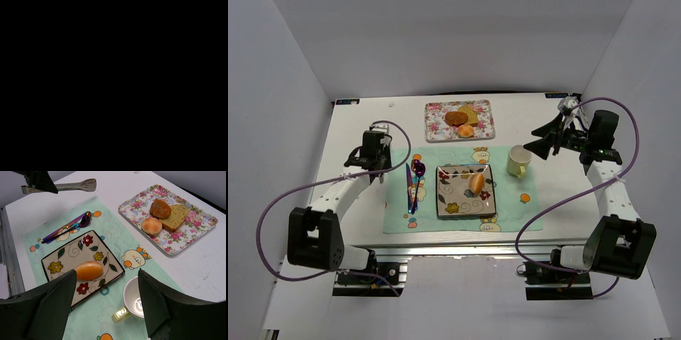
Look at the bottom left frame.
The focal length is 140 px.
1. To get my fingers lined up with the square plate seen at x=71, y=250, which way and how far do I move sideways, in centimeters? Format: JSON Use signs: + is right.
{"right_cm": -14.0}
